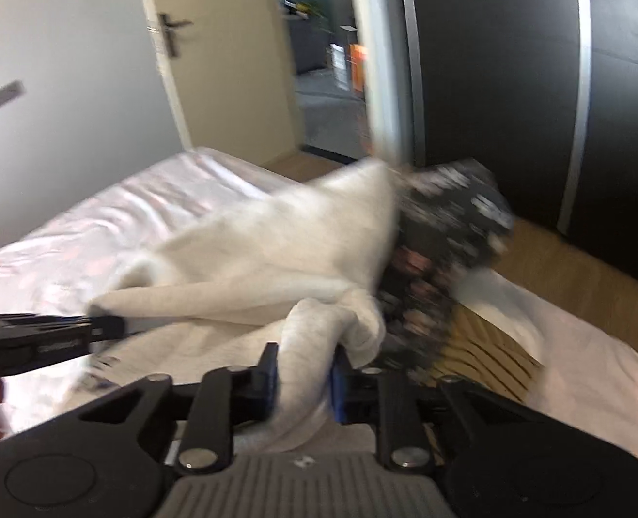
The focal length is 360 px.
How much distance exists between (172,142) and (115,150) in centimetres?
32.1

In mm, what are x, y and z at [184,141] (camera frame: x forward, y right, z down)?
(1792, -723, -639)

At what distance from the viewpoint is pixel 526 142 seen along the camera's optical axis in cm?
118.6

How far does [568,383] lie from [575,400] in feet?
0.08

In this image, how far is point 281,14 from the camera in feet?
5.82

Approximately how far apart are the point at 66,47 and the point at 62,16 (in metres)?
0.17

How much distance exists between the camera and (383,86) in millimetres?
1454

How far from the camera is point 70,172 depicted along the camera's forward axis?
5.051 feet

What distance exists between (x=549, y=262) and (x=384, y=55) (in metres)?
1.07

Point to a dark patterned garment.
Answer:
(448,241)

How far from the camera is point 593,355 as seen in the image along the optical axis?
14.60 inches

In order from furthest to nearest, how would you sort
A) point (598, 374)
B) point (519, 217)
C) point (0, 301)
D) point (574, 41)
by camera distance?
point (519, 217) > point (574, 41) > point (0, 301) > point (598, 374)

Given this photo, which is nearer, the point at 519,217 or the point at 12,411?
the point at 12,411

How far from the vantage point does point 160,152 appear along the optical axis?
178.8 centimetres

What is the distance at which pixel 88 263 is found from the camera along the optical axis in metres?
0.74

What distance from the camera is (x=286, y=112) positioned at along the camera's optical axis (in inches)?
82.05

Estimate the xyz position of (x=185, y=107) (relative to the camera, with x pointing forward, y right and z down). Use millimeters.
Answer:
(1669, -686, -791)

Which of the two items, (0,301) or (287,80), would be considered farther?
(287,80)
